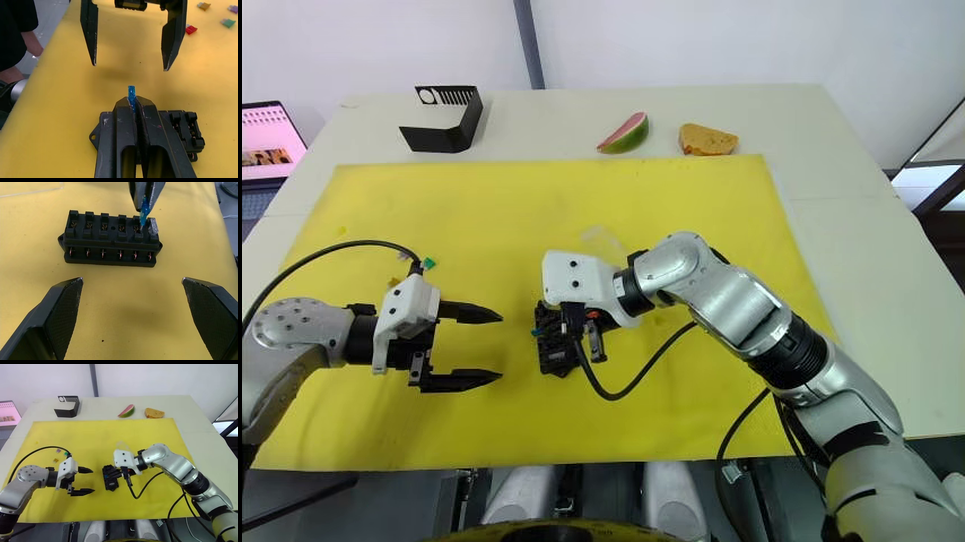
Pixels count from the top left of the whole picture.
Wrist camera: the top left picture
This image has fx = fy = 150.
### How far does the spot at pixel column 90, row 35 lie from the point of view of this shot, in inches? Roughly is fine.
5

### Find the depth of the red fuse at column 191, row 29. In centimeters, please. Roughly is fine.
22

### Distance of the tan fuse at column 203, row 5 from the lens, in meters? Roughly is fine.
0.25

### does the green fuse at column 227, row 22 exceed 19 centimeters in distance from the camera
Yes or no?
yes

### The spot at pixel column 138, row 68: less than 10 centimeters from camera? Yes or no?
no

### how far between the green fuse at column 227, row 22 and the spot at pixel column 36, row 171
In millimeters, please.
322

